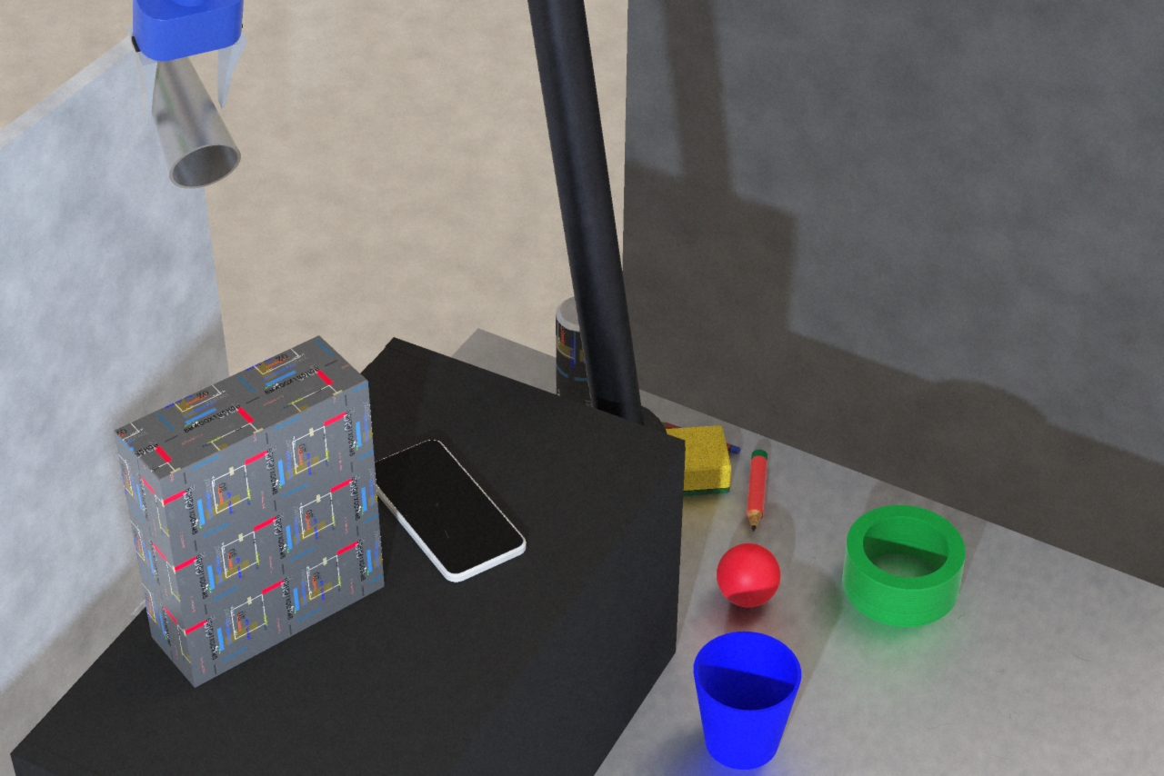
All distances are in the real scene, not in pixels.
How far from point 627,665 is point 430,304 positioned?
5.476ft

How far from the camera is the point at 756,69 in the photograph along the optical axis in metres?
2.307

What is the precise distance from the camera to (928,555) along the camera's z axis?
200.8cm

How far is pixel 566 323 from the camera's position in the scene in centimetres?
206.0

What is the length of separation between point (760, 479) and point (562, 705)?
447 mm

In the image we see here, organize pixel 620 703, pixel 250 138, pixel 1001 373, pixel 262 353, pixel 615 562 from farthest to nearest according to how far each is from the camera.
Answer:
1. pixel 250 138
2. pixel 262 353
3. pixel 1001 373
4. pixel 620 703
5. pixel 615 562

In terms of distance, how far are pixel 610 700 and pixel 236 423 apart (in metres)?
0.469

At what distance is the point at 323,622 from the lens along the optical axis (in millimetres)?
1628

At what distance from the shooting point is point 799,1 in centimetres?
222.8

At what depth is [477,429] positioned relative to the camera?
1.786 m

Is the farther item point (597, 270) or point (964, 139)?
point (964, 139)

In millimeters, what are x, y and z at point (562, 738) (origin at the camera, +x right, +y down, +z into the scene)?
(-15, 272, 1723)

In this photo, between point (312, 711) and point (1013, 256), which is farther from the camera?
point (1013, 256)

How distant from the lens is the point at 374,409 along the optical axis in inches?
71.00

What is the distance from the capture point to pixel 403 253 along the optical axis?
351.9cm

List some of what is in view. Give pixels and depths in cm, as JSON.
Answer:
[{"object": "box", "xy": [254, 507], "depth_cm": 151.6}]

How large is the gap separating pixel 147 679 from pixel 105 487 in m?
0.845

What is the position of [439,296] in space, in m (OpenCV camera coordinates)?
(-0.220, -0.142, 3.439)
